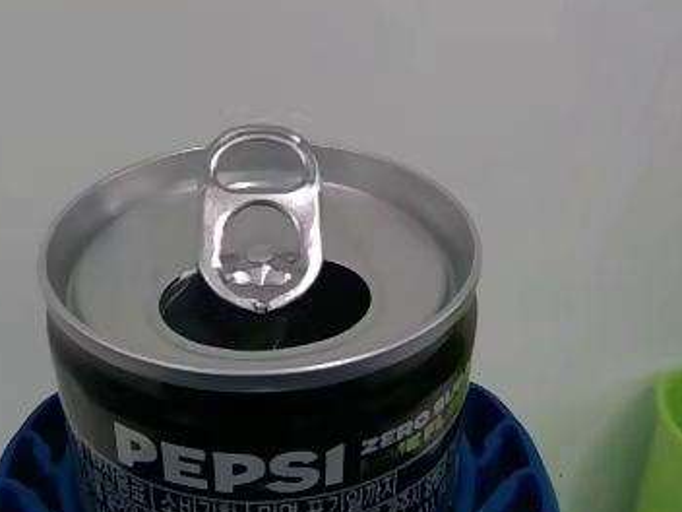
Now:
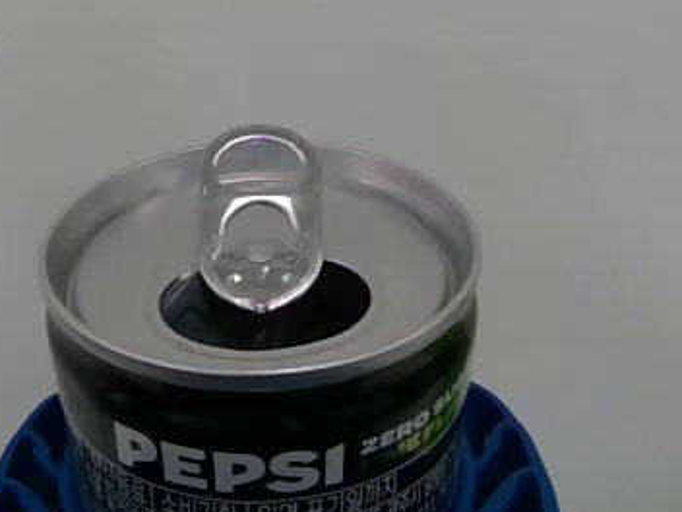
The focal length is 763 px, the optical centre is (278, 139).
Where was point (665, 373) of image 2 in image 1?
[481, 353]
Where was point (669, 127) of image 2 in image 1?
[485, 178]
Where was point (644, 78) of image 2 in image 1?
[471, 145]
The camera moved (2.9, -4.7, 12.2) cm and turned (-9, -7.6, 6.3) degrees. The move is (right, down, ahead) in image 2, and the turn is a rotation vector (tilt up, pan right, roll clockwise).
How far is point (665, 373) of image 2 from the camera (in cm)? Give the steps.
In image 1: (481, 353)
Lens distortion: small
With the camera's turn undone = (481, 353) rotated by (9, 7.6, -6.3) degrees = (603, 206)
Disparity in y = 206 - 373 = -167 px
Pixels from centre = 206 - 139 = 67 px
Depth = (focal length * move down - pixels from centre * move ahead) / disparity = (763 * (-4.7) - 67 * 12.2) / (-167) = (-3586.1 - 817.4) / (-167) = -4403.5 / (-167) = 26.4 cm
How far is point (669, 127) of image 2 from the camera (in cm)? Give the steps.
In image 1: (485, 178)
Lens distortion: small
With the camera's turn undone = (485, 178) rotated by (9, 7.6, -6.3) degrees = (597, 27)
Disparity in y = 27 - 127 = -100 px
Pixels from centre = 27 - 139 = -112 px
Depth = (focal length * move down - pixels from centre * move ahead) / disparity = (763 * (-4.7) - (-112) * 12.2) / (-100) = (-3586.1 - (-1366.4)) / (-100) = -2219.7 / (-100) = 22.2 cm
